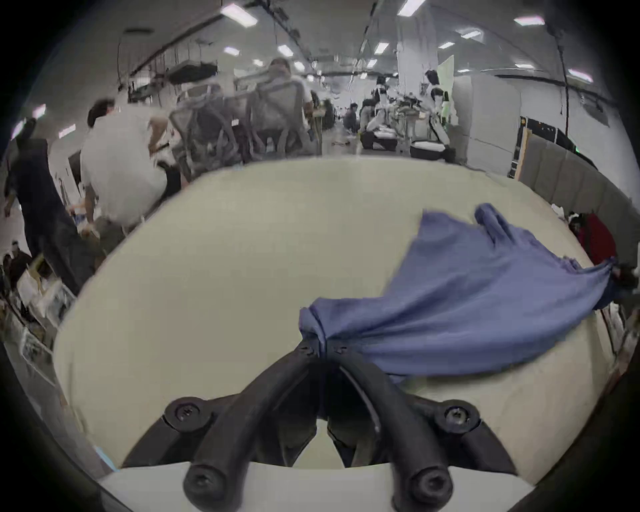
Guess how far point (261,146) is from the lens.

1.112m

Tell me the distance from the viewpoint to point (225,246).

0.363m

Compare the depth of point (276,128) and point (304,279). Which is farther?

point (276,128)

